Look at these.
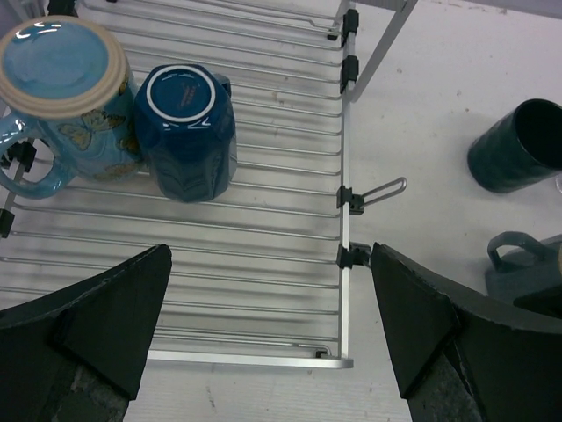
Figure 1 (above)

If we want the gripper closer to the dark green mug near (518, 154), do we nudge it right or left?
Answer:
right
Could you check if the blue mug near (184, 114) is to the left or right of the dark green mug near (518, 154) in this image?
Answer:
left
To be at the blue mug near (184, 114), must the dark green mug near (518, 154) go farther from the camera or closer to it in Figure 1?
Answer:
closer
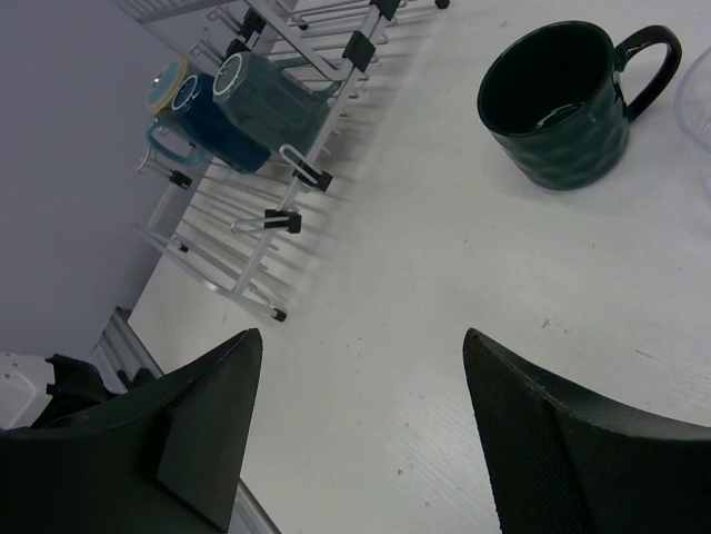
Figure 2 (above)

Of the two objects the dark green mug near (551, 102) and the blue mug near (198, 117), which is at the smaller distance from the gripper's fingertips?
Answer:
the dark green mug
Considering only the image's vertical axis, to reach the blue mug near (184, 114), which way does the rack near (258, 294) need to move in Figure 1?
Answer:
up
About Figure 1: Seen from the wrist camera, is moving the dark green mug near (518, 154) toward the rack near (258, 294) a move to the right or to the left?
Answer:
left
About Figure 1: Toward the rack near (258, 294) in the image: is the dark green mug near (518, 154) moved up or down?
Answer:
down
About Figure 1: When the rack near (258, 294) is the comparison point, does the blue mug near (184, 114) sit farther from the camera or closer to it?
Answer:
closer
